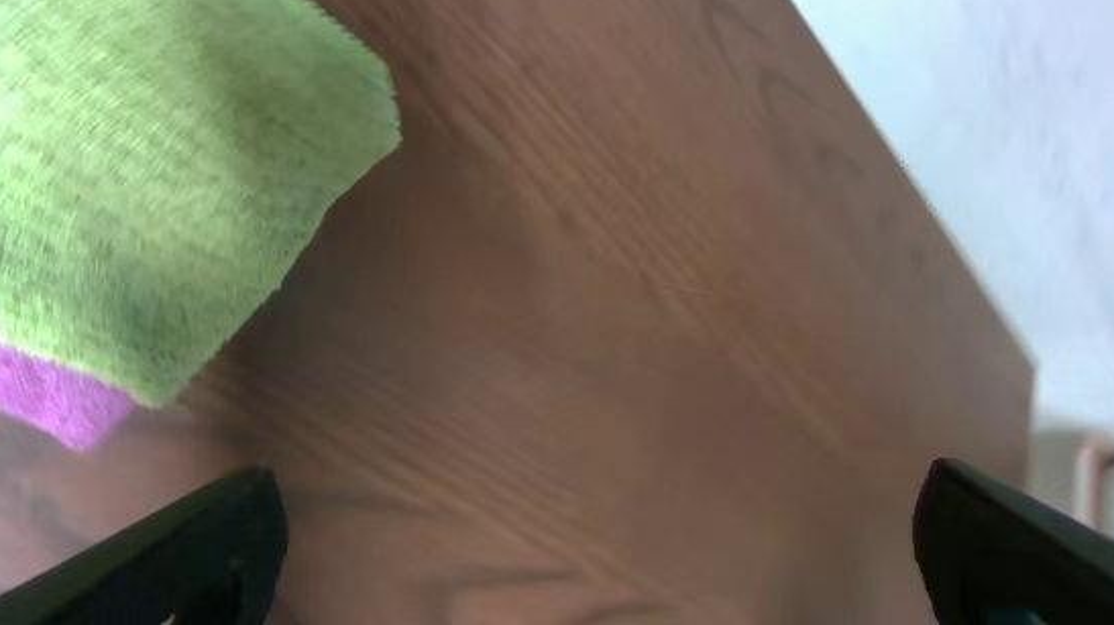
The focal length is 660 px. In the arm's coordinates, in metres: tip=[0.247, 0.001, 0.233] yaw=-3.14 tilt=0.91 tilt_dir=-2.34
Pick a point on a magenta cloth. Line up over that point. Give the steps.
Magenta cloth: at (60, 400)
Spot straight below the gripper: (193, 396)
Offset right in the picture ≈ -0.049 m
Offset up in the picture ≈ 0.004 m
Picture right, in the arm's axes = (cos(yaw), sin(yaw)) = (cos(-3.14), sin(-3.14)) = (-1.000, -0.002)
Picture up, in the arm's axes = (-sin(yaw), cos(yaw)) = (0.002, -1.000)
Move = offset right × picture right + offset up × picture up = -0.049 × (-1.000, -0.002) + 0.004 × (0.002, -1.000) = (0.049, -0.004) m
Target = tip + move = (0.247, 0.001) + (0.049, -0.004) = (0.296, -0.003) m
Distance to move = √(0.049² + (-0.004)²) = 0.049 m
Already lined up (within 0.02 m)? 0.049 ≥ 0.02, so no
